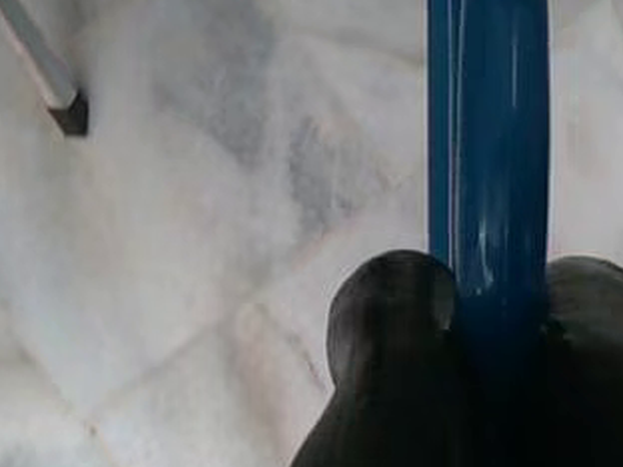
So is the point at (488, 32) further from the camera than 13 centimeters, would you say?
no
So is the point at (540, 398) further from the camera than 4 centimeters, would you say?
yes
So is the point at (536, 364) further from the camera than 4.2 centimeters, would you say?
yes
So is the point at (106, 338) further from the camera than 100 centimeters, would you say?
no
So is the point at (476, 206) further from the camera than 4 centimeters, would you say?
yes
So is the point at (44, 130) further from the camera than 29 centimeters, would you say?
yes
